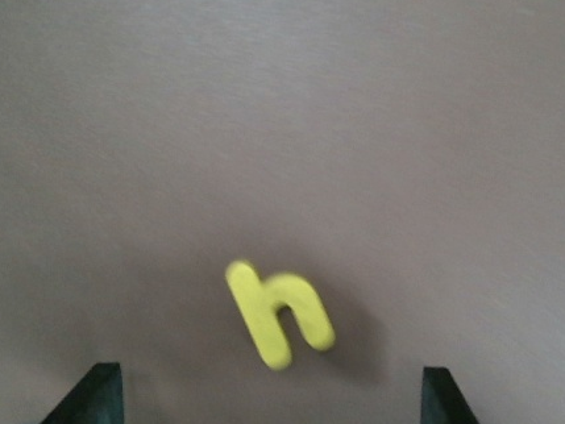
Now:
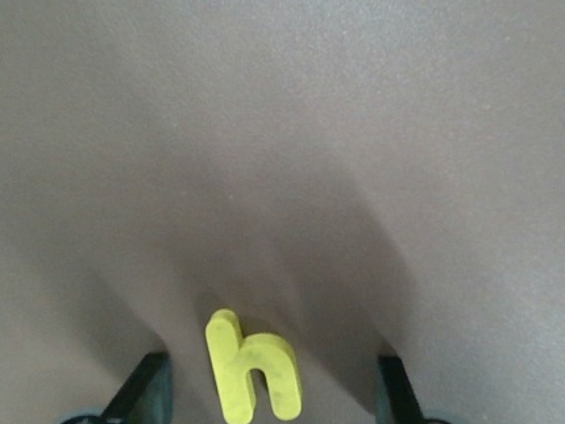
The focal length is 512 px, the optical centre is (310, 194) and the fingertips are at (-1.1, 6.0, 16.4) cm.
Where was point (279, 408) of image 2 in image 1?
[314, 340]
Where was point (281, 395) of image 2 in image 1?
[311, 325]
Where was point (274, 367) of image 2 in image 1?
[300, 300]
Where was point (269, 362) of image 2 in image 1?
[295, 297]
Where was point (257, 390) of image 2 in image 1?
[288, 328]
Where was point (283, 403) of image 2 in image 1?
[315, 331]
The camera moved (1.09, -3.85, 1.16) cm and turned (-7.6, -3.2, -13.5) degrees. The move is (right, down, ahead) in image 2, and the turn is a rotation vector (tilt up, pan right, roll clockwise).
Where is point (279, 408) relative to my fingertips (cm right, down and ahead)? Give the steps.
Same point in image 1: (314, 340)
Lens distortion: small
Corrected for the turn = (314, 340) rotated by (7.6, 3.2, 13.5) degrees = (316, 270)
Parallax in y = 270 - 408 = -138 px
Pixels from centre = 270 - 194 = 76 px
Depth = (focal length * move down - pixels from centre * move ahead) / parallax = (512 * (-3.85) - 76 * 1.16) / (-138) = (-1971.2 - 88.16) / (-138) = -2059.36 / (-138) = 14.9 cm
Right of the camera = (x - centre x) * depth / focal length = (279 - 310) * 14.9 / 512 = -0.9 cm
Down from the camera = (y - centre y) * depth / focal length = (408 - 194) * 14.9 / 512 = 6.2 cm
From the fingertips = (right, down, depth) - fingertips = (-0.9, 6.2, 14.9) - (-1.1, 6.0, 16.4) = (0.2, 0.2, -1.5) cm
Between the fingers? yes
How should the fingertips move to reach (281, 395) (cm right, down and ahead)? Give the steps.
Same point in image 1: (311, 325)
Lens distortion: small
Corrected for the turn = (311, 325) rotated by (7.6, 3.2, 13.5) degrees = (317, 255)
Parallax in y = 255 - 395 = -140 px
Pixels from centre = 255 - 194 = 61 px
Depth = (focal length * move down - pixels from centre * move ahead) / parallax = (512 * (-3.85) - 61 * 1.16) / (-140) = (-1971.2 - 70.76) / (-140) = -2041.96 / (-140) = 14.6 cm
Right of the camera = (x - centre x) * depth / focal length = (281 - 310) * 14.6 / 512 = -0.8 cm
Down from the camera = (y - centre y) * depth / focal length = (395 - 194) * 14.6 / 512 = 5.7 cm
From the fingertips = (right, down, depth) - fingertips = (-0.8, 5.7, 14.6) - (-1.1, 6.0, 16.4) = (0.3, -0.3, -1.8) cm
Between the fingers? yes
